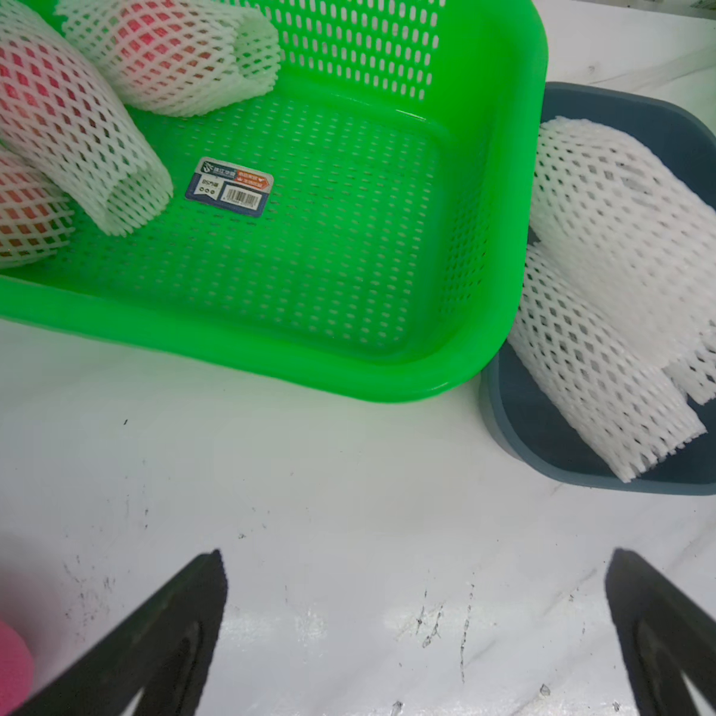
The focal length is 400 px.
Q1. Someone sees this photo directly on a screen. Which half, left or right, should they look at to find the part of the dark blue plastic tub @ (707, 468)?
A1. Right.

Q2. To push the dark blue plastic tub @ (707, 468) aside, should the gripper travel along the left or right part of the frame?
A2. Right.

